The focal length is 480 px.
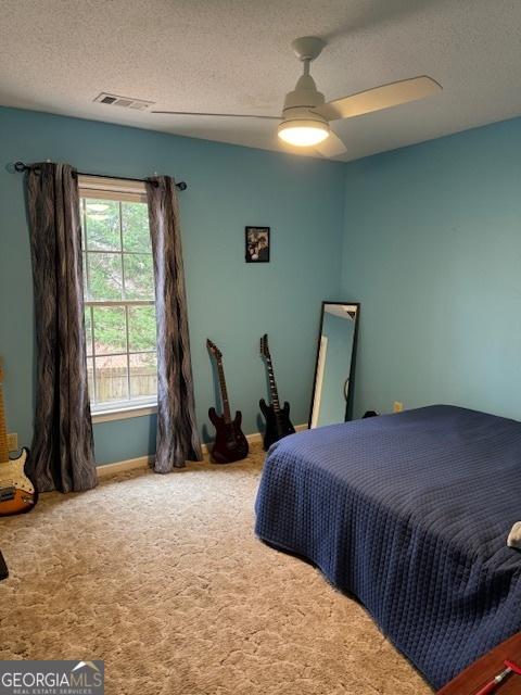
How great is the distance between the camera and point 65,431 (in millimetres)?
3086

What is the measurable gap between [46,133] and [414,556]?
3.06 m

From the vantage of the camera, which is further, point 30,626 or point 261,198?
point 261,198

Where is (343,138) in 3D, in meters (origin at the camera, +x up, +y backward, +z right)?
(1.51, -3.47, 0.60)

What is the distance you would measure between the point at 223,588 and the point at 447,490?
3.63ft

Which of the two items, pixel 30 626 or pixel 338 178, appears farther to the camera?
pixel 338 178

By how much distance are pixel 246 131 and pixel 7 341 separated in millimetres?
2096

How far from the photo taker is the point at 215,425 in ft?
12.1

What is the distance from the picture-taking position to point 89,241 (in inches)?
130

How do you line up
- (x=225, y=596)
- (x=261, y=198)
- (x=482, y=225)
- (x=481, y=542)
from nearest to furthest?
(x=481, y=542) → (x=225, y=596) → (x=482, y=225) → (x=261, y=198)

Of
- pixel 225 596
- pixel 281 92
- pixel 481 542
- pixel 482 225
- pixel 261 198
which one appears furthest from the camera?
pixel 261 198

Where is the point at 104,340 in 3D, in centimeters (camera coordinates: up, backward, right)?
(5, -345, -112)

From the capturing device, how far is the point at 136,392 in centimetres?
361

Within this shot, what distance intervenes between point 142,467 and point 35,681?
189 cm

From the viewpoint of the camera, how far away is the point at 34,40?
1.98 metres

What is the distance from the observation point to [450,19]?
1.81 metres

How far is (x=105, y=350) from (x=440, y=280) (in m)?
2.50

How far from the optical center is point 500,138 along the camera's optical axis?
3.08m

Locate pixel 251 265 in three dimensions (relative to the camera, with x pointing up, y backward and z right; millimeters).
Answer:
(664, -3891, -75)

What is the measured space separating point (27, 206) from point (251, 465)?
91.4 inches

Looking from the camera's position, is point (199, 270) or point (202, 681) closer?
point (202, 681)

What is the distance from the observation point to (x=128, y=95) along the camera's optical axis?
8.60 ft

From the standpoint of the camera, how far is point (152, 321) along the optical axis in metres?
3.60
